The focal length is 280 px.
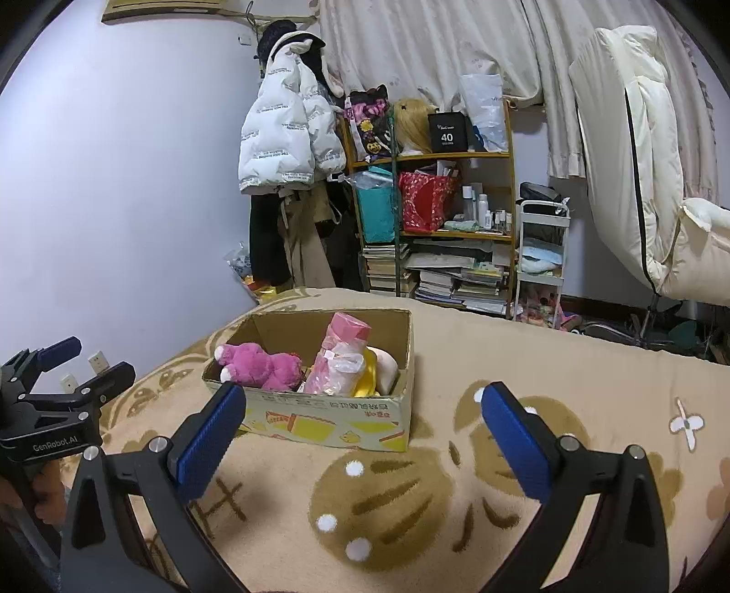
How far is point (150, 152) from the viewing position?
34.34 inches

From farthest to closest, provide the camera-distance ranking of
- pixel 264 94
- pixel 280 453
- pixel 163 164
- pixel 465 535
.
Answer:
pixel 163 164 → pixel 264 94 → pixel 280 453 → pixel 465 535

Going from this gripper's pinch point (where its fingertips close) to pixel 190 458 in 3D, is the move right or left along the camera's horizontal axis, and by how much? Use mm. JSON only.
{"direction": "left", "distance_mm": 51}

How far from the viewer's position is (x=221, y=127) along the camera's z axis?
112.8cm

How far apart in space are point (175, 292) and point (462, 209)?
1.39m

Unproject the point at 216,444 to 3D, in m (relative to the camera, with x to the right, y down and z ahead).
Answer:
(-0.050, 0.048, 0.076)

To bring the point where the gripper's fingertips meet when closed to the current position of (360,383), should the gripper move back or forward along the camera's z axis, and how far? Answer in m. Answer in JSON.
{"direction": "forward", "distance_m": 0.177}

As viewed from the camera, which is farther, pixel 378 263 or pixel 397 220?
pixel 378 263

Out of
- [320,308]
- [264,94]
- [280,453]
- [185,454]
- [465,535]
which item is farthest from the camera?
[264,94]

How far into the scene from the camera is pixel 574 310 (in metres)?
1.13

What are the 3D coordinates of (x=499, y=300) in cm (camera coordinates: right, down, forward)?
(58.8, -1.1, 112.1)

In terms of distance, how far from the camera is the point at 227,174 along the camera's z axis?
123.5 cm

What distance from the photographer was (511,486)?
0.23m

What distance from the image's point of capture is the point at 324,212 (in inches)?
50.59

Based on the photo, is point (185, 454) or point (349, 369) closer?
point (185, 454)

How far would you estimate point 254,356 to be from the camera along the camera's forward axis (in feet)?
1.06

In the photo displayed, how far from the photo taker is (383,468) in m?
0.29

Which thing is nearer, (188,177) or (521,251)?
(521,251)

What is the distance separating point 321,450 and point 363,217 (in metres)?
1.03

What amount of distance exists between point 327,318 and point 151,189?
119.6cm

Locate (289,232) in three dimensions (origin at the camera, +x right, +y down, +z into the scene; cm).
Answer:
(-34.7, -32.4, 124.9)

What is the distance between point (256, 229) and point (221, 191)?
330mm

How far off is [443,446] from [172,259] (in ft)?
4.39

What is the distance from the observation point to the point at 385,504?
24.4 centimetres

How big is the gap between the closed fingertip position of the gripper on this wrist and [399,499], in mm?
214

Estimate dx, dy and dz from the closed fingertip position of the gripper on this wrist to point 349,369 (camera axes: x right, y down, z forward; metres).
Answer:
(-0.016, 0.031, 0.152)

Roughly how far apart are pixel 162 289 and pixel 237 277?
0.43m
